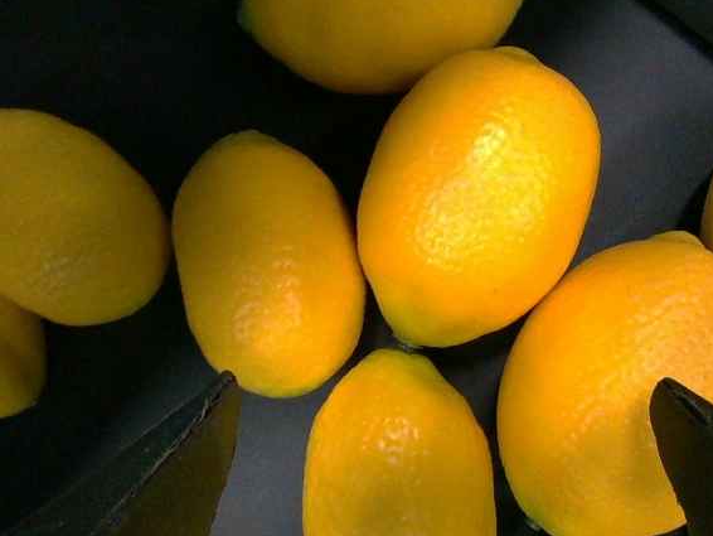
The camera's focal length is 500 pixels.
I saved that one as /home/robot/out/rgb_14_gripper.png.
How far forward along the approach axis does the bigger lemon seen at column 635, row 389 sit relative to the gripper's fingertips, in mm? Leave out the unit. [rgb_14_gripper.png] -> 11
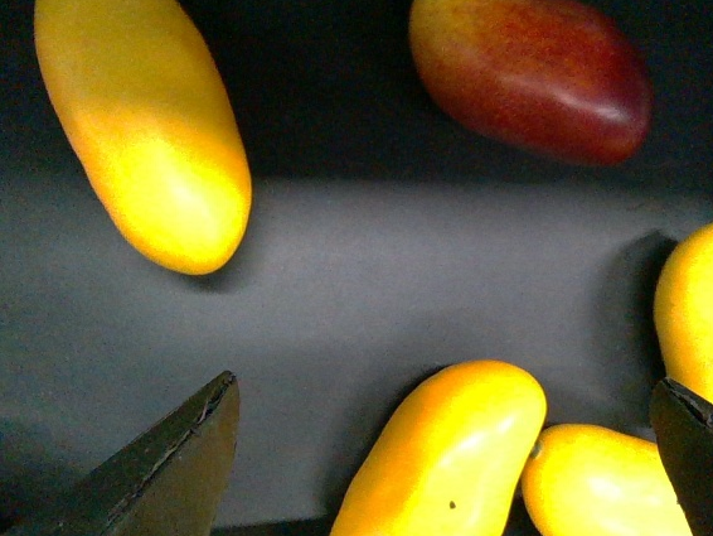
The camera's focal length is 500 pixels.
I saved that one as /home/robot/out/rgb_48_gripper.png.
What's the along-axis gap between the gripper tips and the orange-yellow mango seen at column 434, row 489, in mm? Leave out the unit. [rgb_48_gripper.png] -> 41
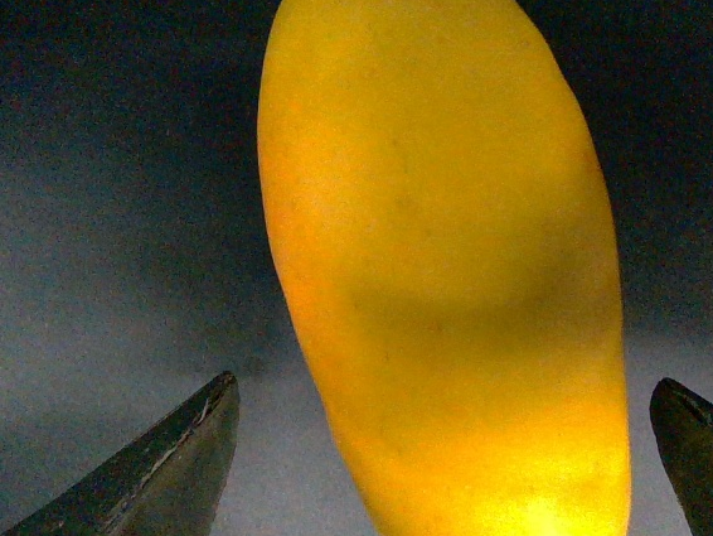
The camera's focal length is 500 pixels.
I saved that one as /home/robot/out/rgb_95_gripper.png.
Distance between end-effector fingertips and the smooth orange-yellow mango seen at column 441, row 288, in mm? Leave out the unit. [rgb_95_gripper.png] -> 40
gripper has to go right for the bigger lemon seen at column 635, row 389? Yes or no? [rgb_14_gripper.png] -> yes
